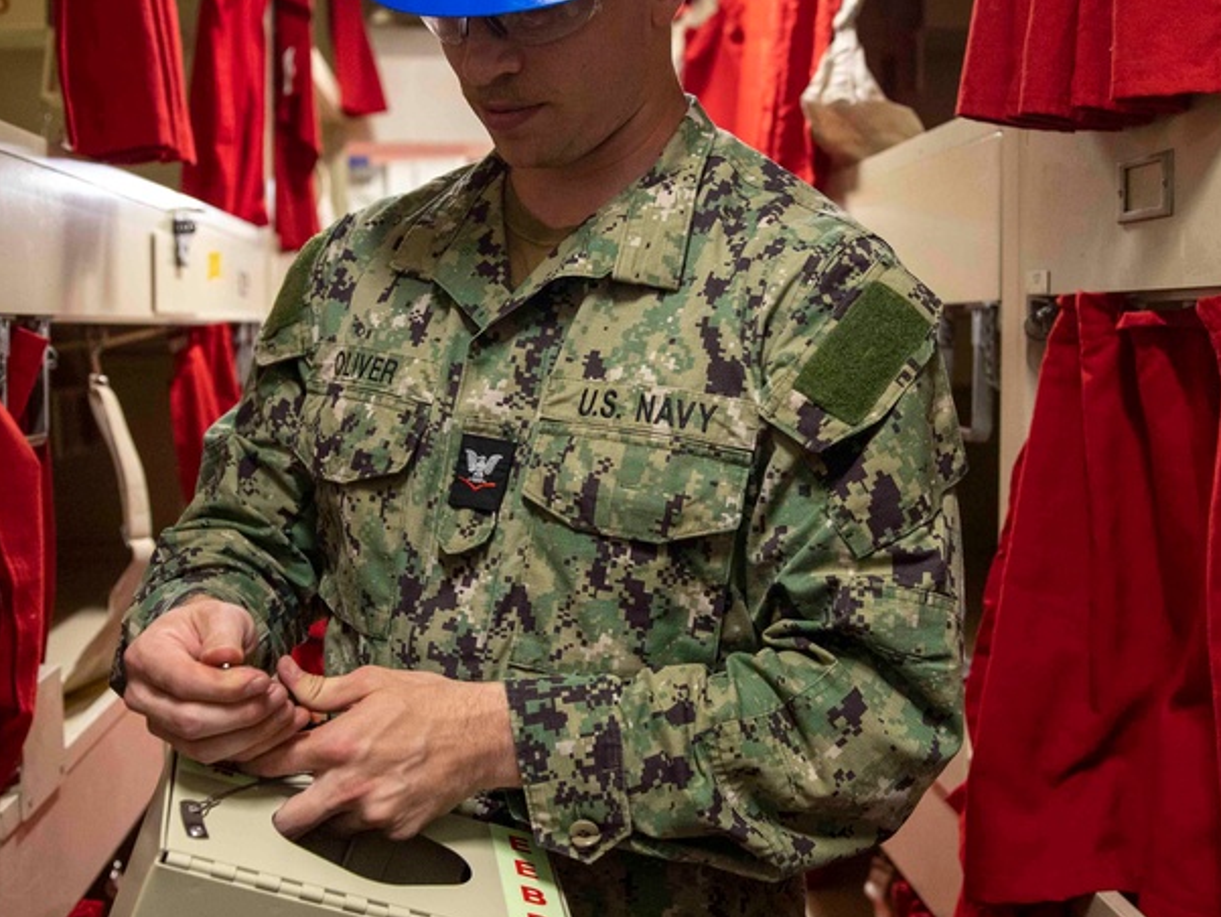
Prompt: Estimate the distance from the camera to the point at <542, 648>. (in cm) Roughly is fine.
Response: 96 centimetres

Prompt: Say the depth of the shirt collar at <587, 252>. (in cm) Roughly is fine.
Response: 100 centimetres

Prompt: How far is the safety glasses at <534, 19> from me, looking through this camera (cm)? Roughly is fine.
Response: 97 centimetres

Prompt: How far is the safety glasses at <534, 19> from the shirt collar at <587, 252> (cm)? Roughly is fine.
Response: 17 centimetres

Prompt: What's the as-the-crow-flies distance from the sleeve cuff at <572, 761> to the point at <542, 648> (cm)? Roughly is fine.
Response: 10 centimetres

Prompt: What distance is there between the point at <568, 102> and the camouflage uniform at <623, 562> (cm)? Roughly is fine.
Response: 32 centimetres

